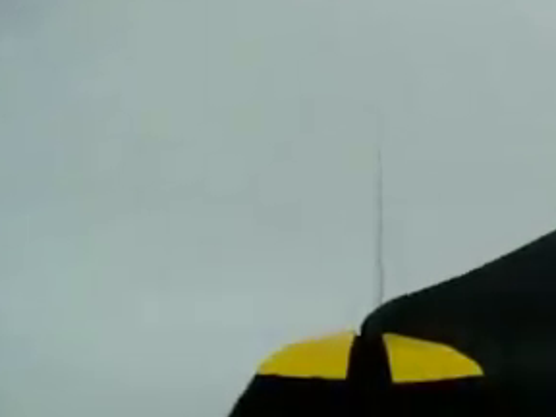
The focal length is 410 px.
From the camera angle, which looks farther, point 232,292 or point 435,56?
point 435,56

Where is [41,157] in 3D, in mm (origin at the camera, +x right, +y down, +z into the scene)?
(-163, -29, 242)

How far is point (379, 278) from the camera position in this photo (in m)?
0.151

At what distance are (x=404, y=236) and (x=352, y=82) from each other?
115mm

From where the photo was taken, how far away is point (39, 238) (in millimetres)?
195

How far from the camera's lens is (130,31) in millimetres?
344

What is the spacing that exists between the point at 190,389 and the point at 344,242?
0.085 m

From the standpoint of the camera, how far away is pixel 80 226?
0.640 feet

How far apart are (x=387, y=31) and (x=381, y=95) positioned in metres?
0.082

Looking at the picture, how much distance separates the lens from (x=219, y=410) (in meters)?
0.130

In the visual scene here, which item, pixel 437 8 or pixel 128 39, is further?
pixel 128 39

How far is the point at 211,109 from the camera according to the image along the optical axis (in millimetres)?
238

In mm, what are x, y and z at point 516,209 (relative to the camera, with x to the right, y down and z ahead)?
(103, 2, 156)

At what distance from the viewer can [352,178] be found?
0.184 metres

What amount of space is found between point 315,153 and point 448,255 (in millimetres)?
83

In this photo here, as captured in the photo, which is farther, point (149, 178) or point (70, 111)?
point (70, 111)

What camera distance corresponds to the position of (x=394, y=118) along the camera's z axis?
20.6 centimetres

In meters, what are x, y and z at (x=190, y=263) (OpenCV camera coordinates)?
(-0.038, 0.024, 0.171)

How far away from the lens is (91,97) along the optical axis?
27.7 cm

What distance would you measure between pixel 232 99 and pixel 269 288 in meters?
0.130

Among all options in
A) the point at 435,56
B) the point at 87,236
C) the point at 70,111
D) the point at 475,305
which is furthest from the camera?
the point at 70,111

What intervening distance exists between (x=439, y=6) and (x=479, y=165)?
0.190m

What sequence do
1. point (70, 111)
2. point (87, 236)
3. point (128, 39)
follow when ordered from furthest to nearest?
1. point (128, 39)
2. point (70, 111)
3. point (87, 236)
